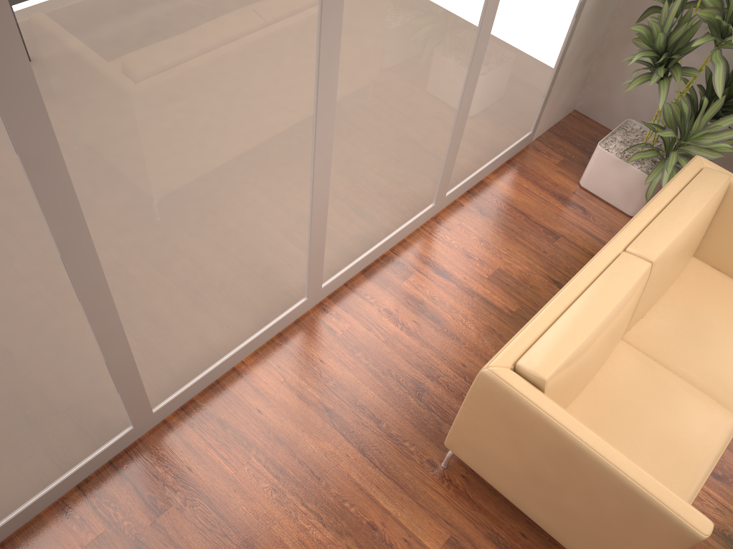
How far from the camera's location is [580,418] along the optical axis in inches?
99.9

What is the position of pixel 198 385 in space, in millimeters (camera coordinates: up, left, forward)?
(-498, 758, 2810)

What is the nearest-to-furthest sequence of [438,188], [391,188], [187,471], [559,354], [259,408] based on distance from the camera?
[559,354] < [187,471] < [259,408] < [391,188] < [438,188]

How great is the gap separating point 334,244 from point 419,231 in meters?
0.82

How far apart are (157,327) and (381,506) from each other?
1.19 meters

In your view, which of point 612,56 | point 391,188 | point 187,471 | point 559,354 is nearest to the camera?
point 559,354

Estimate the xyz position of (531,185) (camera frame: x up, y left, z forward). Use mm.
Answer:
(561, -1049, 4097)

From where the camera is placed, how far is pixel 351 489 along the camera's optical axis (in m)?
2.65

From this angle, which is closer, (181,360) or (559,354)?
(559,354)

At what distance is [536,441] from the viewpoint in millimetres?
2176

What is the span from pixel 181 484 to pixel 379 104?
178 centimetres

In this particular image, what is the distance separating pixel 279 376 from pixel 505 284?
1.37 meters

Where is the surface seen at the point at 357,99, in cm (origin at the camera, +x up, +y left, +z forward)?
(67, 3, 250)

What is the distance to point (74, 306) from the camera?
1.96 meters

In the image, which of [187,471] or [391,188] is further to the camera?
[391,188]

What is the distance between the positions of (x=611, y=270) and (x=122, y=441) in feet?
6.94

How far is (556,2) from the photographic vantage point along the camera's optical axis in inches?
133

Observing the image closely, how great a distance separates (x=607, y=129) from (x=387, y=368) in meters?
2.64

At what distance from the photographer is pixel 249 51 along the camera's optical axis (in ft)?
6.33

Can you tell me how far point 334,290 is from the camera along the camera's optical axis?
3.36m

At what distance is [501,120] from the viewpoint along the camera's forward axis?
3735 millimetres

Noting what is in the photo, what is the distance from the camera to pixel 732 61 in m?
3.84

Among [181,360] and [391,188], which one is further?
[391,188]
